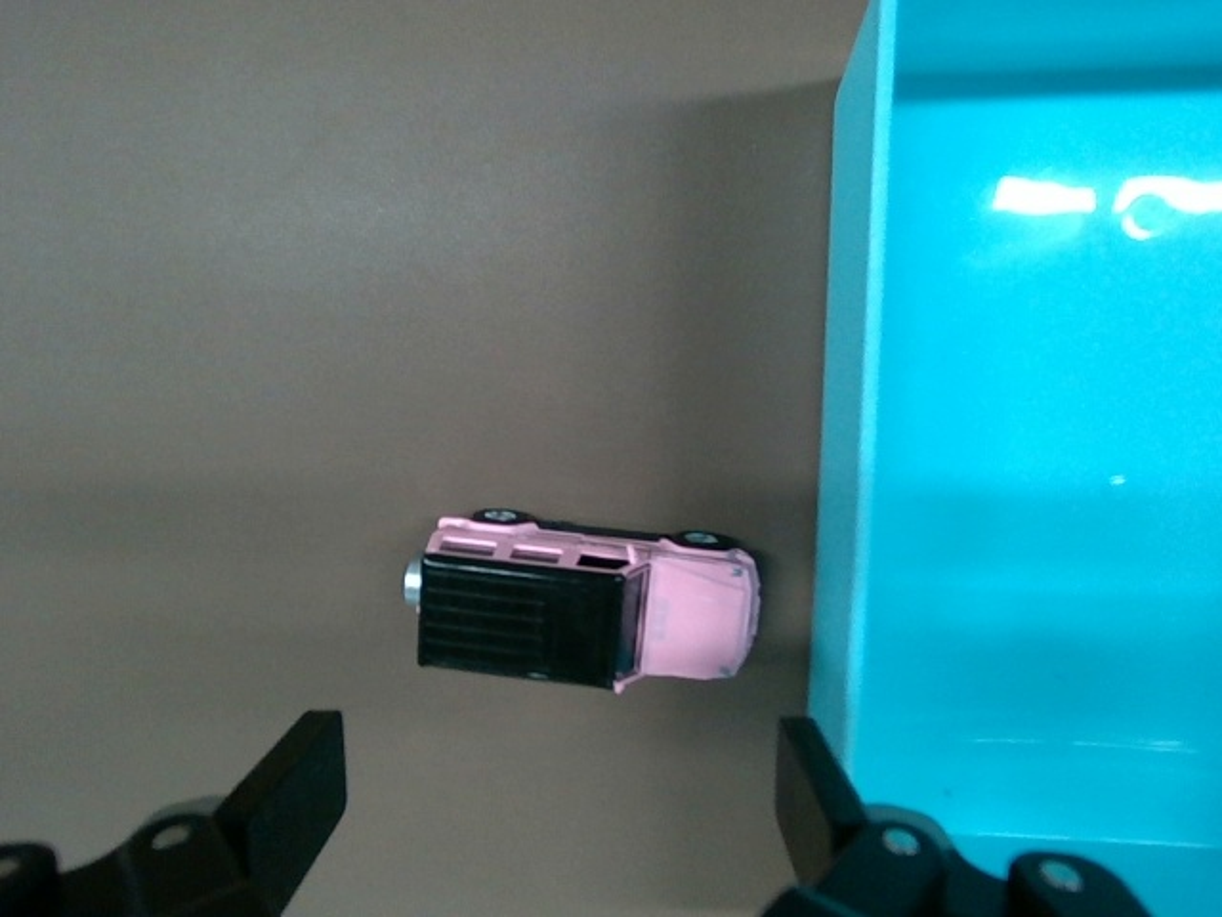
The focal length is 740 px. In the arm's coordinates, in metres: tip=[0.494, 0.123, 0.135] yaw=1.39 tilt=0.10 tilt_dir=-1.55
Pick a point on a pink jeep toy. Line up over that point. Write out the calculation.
Pink jeep toy: at (583, 616)
Going straight down, the gripper lands at: (606, 601)
Offset right in the picture ≈ -0.008 m
Offset up in the picture ≈ -0.005 m
Picture right, in the arm's axes = (cos(yaw), sin(yaw)) = (cos(1.39), sin(1.39)) = (0.180, 0.984)
Picture up, in the arm's axes = (-sin(yaw), cos(yaw)) = (-0.984, 0.180)
Move = offset right × picture right + offset up × picture up = -0.008 × (0.180, 0.984) + (-0.005) × (-0.984, 0.180) = (0.003, -0.009) m
Goal = tip + move = (0.494, 0.123) + (0.003, -0.009) = (0.497, 0.114) m
Distance to move = √(0.003² + (-0.009)²) = 0.009 m
Already lined up (within 0.02 m)? 0.009 < 0.02, so yes
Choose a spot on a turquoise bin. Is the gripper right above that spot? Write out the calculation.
Turquoise bin: at (1012, 480)
Going straight down, the gripper lands at: (606, 601)
Offset right in the picture ≈ 0.152 m
Offset up in the picture ≈ 0.035 m
Picture right, in the arm's axes = (cos(yaw), sin(yaw)) = (cos(1.39), sin(1.39)) = (0.180, 0.984)
Picture up, in the arm's axes = (-sin(yaw), cos(yaw)) = (-0.984, 0.180)
Move = offset right × picture right + offset up × picture up = 0.152 × (0.180, 0.984) + 0.035 × (-0.984, 0.180) = (-0.007, 0.156) m
Goal = tip + move = (0.494, 0.123) + (-0.007, 0.156) = (0.487, 0.279) m
Distance to move = √((-0.007)² + 0.156²) = 0.156 m
Lined up (within 0.02 m)? 0.156 ≥ 0.02, so no
